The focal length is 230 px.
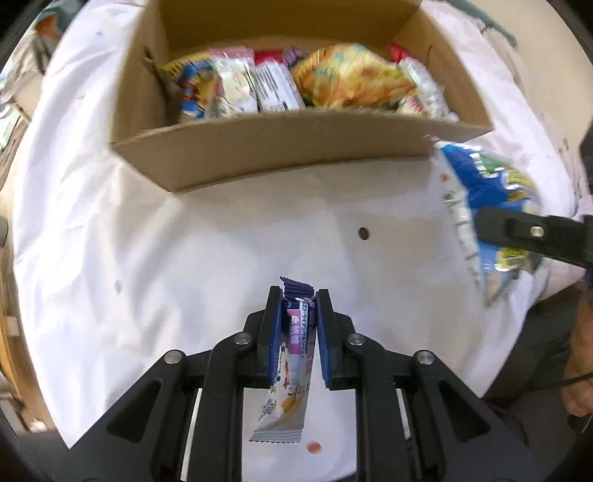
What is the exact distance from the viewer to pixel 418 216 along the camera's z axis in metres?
0.185

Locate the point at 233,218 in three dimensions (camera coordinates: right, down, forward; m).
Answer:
(-0.046, -0.014, 0.160)

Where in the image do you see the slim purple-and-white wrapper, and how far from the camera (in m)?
(293, 356), 0.097 m

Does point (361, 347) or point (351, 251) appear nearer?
point (361, 347)

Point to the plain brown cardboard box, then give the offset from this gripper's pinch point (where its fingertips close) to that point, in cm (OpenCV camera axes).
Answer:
[274,152], offset (-1.5, -9.0, 1.0)

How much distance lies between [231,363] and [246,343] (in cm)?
1.2

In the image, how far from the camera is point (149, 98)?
12.2 centimetres

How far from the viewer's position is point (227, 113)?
5.22 inches

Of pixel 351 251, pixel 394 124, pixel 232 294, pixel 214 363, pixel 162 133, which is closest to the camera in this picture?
pixel 214 363

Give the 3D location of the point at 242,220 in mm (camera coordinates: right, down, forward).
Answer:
(-40, -13, 161)

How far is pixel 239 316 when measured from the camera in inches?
5.60

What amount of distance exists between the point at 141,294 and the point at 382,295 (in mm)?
178

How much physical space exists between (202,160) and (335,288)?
0.123 m

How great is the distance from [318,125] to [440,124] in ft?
0.304

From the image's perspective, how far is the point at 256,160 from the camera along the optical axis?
0.487 ft

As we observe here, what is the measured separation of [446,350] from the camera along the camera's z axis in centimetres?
14.9

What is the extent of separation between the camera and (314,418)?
12.4 centimetres

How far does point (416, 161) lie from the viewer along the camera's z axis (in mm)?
201

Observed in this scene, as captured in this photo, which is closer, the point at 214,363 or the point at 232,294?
the point at 214,363
